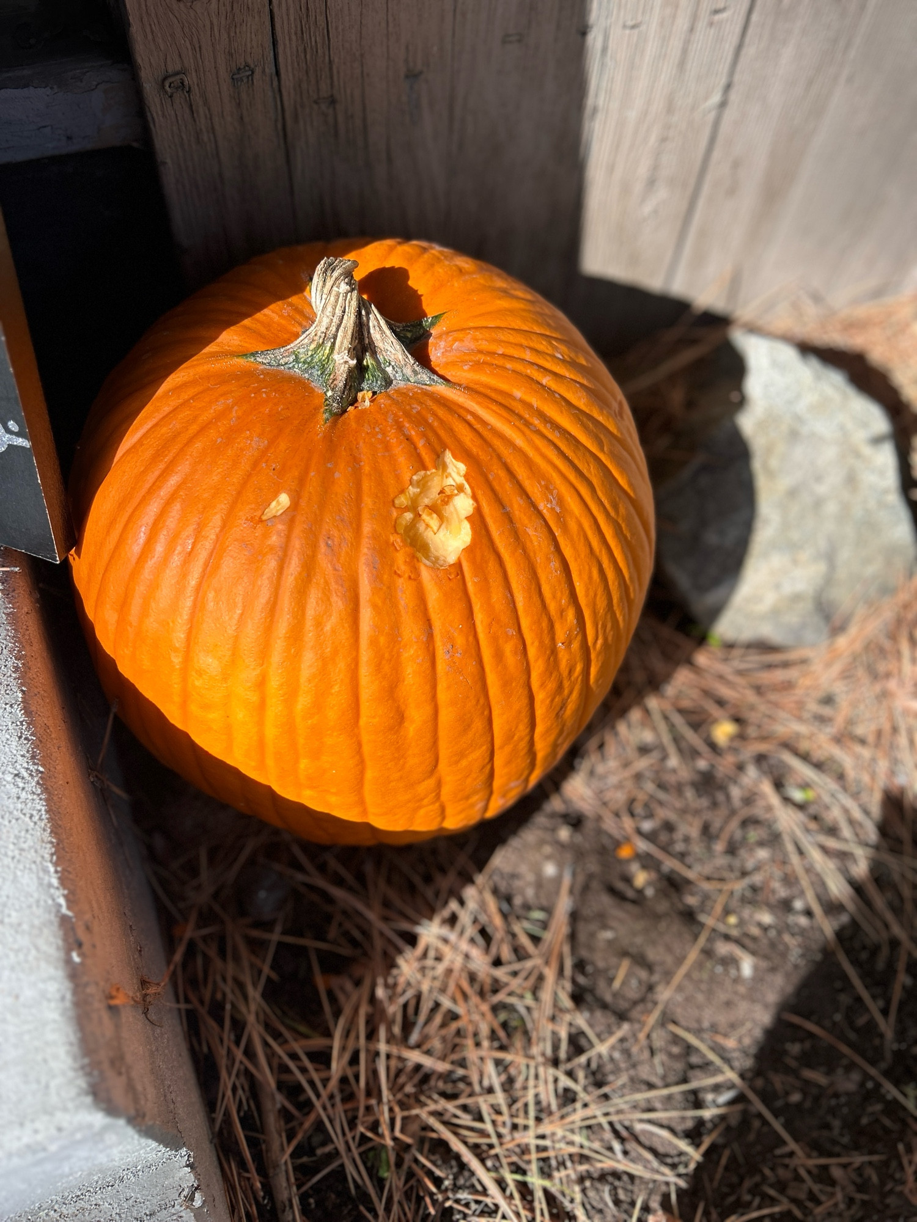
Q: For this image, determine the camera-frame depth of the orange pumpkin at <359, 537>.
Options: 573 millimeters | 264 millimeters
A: 573 millimeters
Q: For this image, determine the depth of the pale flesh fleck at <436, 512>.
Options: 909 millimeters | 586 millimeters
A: 586 millimeters
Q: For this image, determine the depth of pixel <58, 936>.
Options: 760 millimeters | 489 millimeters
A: 489 millimeters
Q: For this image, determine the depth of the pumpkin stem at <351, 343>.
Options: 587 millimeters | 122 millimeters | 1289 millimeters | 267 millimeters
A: 587 millimeters
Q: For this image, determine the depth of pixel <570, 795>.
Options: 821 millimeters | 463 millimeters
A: 821 millimeters
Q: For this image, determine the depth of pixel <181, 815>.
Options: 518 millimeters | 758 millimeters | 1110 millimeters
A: 758 millimeters
